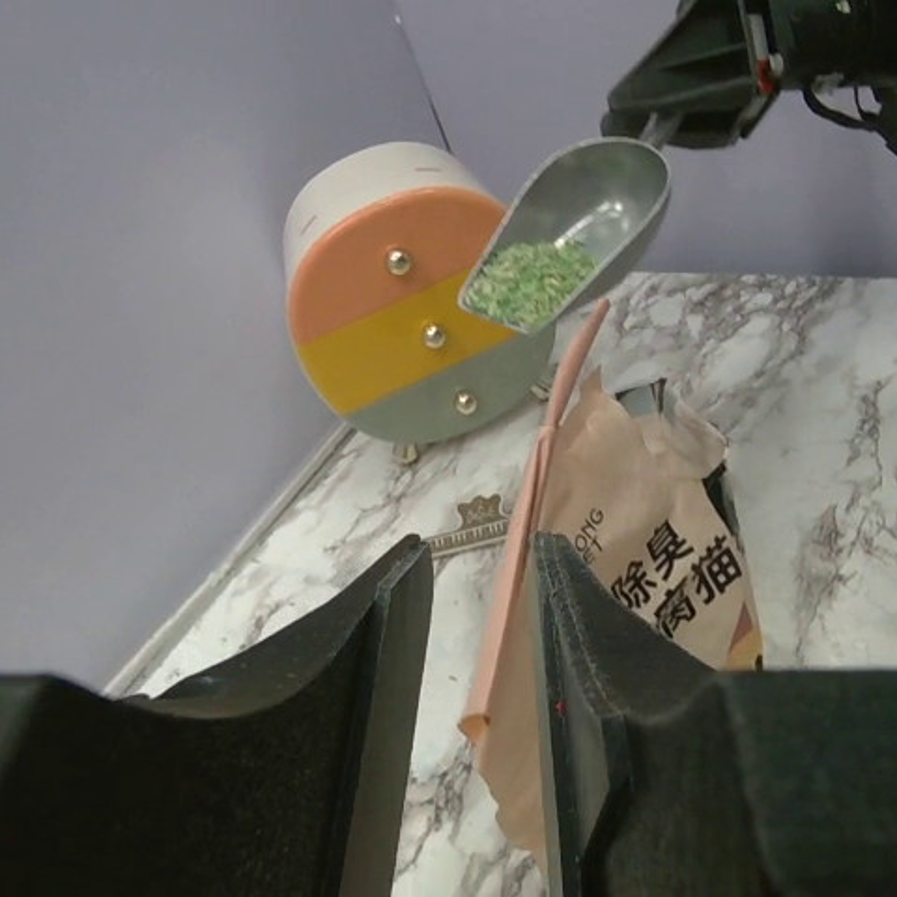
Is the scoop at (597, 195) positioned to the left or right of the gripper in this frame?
right
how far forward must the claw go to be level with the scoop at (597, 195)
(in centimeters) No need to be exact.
30
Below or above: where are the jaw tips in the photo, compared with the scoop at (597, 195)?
below
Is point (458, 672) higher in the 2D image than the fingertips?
no
